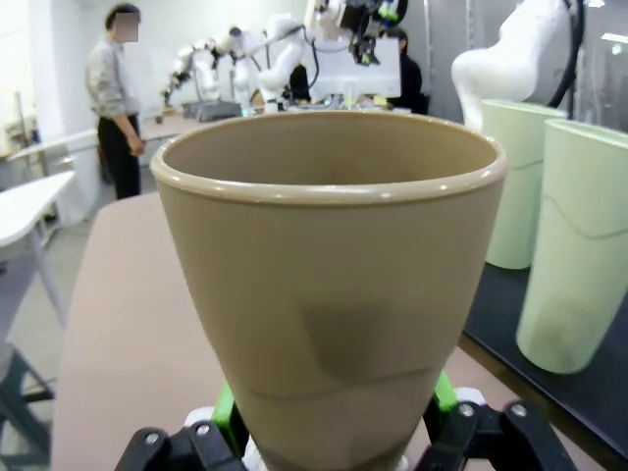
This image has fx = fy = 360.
**Question:** Checking: how far is the brown cup located at (x=334, y=285) from my camera right now? Answer in a sentence.
**Answer:** I'd estimate 56 mm.

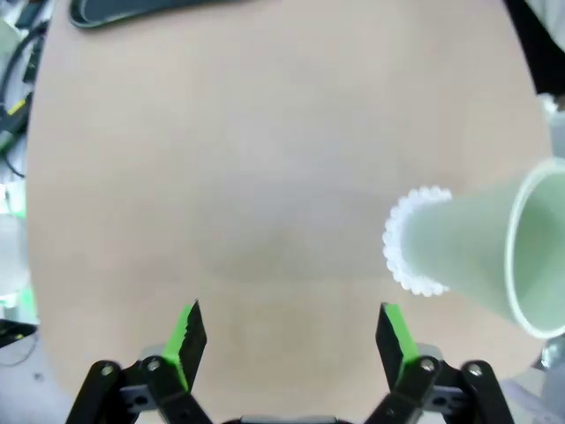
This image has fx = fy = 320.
**Question:** Checking: how far is the green cup located at (x=494, y=256) from my camera right now? Answer in a sentence.
**Answer:** I'd estimate 127 mm.

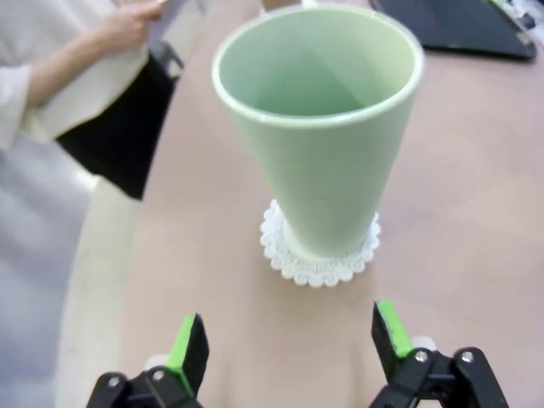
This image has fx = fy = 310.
**Question:** Checking: how far is the white scalloped coaster located at (x=319, y=259) from my camera right now? Answer in a sentence.
**Answer:** I'd estimate 240 mm.

